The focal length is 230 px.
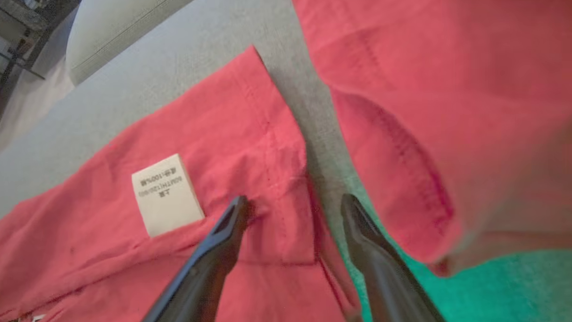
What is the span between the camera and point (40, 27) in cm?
201.6

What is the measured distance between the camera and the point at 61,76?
1684 millimetres

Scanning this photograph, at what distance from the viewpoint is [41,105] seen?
5.430ft

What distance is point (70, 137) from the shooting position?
24.9 centimetres

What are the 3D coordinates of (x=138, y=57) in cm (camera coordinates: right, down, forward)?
(-15.1, -10.6, 24.8)

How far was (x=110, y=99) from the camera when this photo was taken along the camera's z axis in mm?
237

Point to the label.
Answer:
(166, 196)

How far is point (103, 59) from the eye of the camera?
45.7 centimetres

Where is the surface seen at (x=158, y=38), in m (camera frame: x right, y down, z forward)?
(-0.128, -0.124, 0.245)

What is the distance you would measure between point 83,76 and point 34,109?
1922 mm

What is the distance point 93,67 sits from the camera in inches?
18.45

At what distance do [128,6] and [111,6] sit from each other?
0.062 meters

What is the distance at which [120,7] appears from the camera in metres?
0.448

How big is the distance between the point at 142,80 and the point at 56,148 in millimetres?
140
